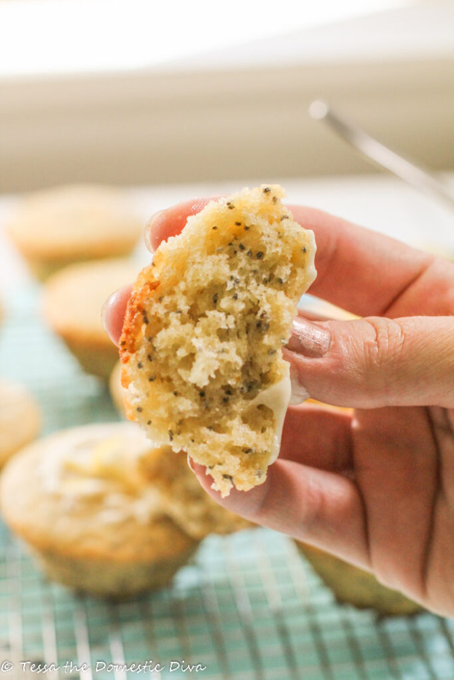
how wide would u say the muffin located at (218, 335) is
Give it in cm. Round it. 4
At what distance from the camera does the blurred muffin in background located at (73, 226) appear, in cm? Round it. 56
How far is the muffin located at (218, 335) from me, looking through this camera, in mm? 276
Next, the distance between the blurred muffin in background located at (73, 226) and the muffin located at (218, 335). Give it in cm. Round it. 30
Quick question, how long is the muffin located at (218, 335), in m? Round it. 0.07
